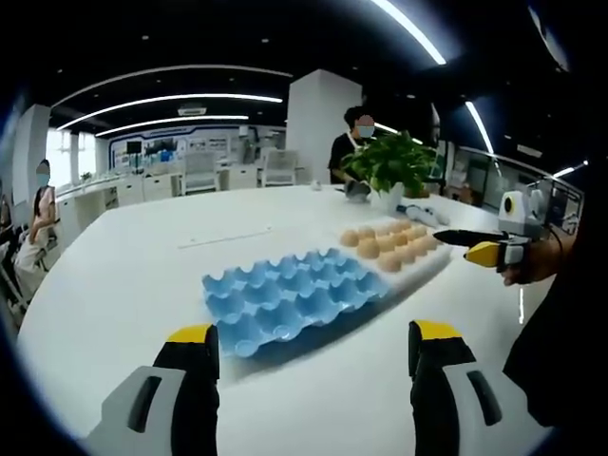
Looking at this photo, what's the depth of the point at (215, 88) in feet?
11.5 feet
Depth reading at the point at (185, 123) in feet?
16.6 feet
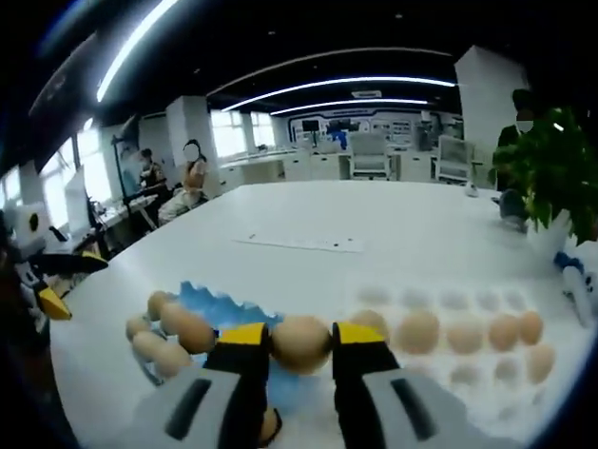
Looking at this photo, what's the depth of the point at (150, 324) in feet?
0.6 feet
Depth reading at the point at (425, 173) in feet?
6.5 feet
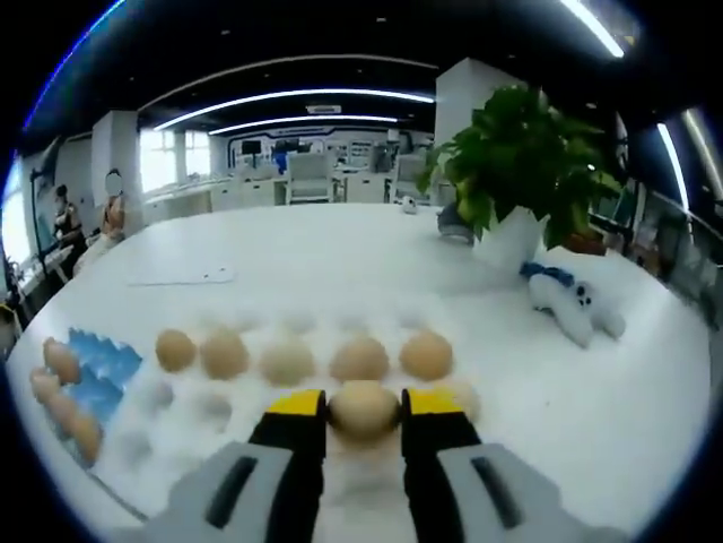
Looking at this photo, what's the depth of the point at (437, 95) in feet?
8.9 feet
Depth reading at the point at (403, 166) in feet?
7.8 feet
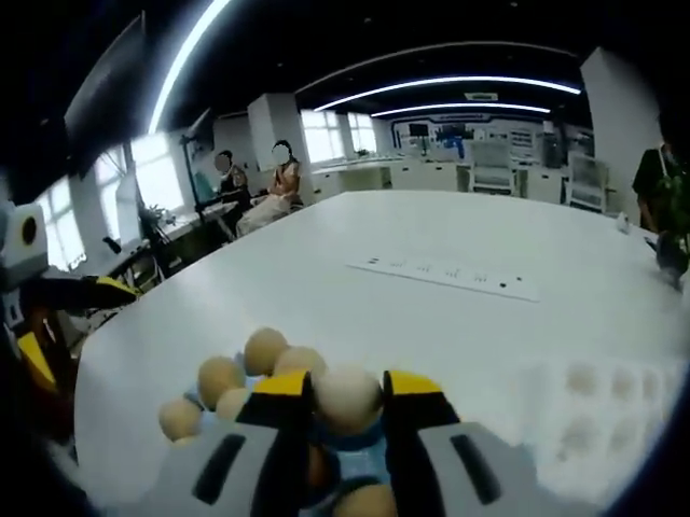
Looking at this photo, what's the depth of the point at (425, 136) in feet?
14.8 feet
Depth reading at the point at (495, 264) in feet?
1.0 feet
